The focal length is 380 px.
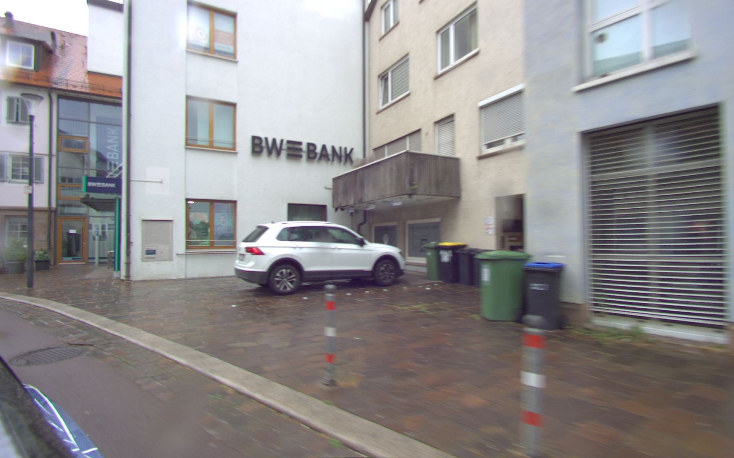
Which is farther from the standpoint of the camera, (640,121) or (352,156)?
(352,156)

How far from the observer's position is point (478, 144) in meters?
10.2

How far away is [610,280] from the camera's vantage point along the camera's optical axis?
541 cm

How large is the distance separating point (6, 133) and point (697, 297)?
23.9 meters

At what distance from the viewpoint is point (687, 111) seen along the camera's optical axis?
482 centimetres

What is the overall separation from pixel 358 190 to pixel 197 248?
5.59 meters

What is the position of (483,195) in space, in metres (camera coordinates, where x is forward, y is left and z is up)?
(10.00, -3.19, 0.82)

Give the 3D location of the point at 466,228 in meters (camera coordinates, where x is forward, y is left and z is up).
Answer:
(10.50, -2.91, -0.02)

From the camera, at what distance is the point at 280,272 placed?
8506mm

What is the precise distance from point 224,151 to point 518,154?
30.3ft

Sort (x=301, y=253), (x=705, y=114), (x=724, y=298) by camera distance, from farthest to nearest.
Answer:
1. (x=301, y=253)
2. (x=705, y=114)
3. (x=724, y=298)

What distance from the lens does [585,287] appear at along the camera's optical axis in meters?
5.50

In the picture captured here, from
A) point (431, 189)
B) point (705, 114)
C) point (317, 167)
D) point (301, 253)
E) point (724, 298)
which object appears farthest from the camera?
point (317, 167)

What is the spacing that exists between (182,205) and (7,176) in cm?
1128

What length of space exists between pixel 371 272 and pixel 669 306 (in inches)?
234

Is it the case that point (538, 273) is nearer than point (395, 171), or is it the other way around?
point (538, 273)

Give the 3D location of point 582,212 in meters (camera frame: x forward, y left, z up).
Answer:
(5.53, -3.20, 0.21)

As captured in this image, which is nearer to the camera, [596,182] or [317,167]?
[596,182]

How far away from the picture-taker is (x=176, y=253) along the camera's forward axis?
39.4 feet

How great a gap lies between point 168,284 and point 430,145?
9194 millimetres

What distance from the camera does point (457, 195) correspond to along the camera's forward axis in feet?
34.9

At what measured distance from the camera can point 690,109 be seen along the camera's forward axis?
15.6ft

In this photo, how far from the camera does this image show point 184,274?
12.2 meters
